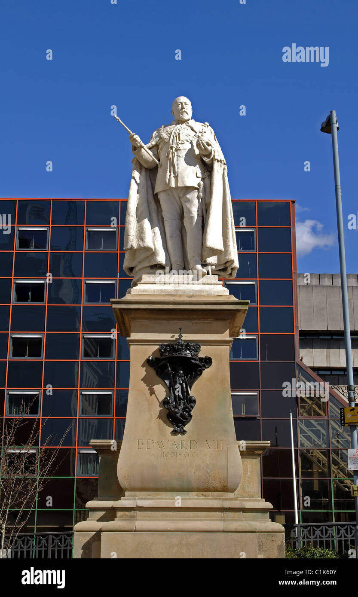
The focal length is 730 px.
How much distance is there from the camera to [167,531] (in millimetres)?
9570

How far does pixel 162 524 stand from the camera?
31.6ft

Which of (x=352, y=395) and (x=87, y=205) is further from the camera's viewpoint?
(x=87, y=205)

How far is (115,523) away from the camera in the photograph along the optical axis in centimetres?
962

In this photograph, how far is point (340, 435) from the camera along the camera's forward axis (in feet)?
142

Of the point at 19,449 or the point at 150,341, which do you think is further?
the point at 19,449

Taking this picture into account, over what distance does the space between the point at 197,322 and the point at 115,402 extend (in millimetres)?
33042

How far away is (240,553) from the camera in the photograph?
9.50m

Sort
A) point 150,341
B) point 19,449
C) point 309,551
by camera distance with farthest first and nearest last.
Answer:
point 19,449 → point 309,551 → point 150,341

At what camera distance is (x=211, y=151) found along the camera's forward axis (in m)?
11.9

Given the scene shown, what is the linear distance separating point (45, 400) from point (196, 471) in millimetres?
34323

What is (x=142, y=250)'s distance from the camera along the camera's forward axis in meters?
11.8

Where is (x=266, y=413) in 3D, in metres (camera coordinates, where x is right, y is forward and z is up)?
(5.18, 43.06, -6.82)

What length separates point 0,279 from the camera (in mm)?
45688

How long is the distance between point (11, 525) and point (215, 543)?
34476 mm

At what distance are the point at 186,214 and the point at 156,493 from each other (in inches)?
176

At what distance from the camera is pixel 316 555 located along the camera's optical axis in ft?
57.6

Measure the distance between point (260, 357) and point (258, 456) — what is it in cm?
3321

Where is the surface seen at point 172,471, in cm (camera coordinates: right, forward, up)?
(-8, 1012, -241)

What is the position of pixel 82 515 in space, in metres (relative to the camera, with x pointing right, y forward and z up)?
(-5.48, 41.31, -12.31)

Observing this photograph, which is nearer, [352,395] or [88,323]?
[352,395]

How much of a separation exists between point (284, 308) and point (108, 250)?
38.0 feet
